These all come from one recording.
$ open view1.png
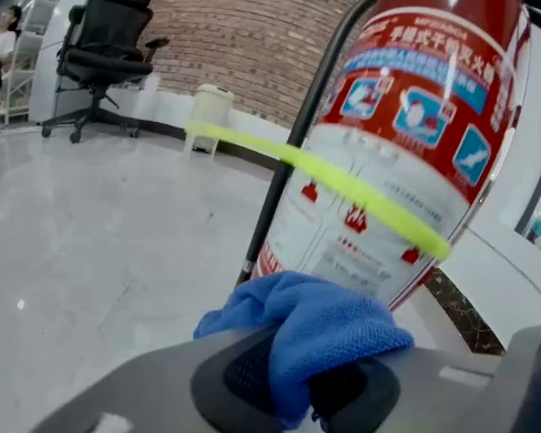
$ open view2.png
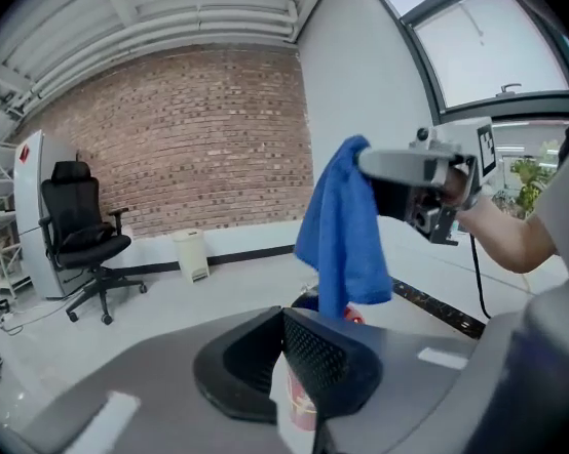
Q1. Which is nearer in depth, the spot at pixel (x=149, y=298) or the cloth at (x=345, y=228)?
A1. The cloth at (x=345, y=228).

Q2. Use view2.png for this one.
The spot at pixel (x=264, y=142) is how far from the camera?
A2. Around 1442 millimetres.

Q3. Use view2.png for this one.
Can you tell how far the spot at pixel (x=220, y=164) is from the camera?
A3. Around 1351 millimetres.

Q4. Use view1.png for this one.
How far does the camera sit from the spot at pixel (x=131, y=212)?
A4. Around 304 millimetres.

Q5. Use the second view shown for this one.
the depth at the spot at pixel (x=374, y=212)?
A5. Around 125 millimetres.

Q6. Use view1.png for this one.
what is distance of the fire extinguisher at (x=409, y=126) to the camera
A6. Around 55 millimetres.

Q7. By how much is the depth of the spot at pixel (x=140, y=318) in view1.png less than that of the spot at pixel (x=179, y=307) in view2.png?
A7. 621 millimetres.

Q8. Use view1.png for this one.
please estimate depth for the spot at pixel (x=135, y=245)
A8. Around 237 millimetres.

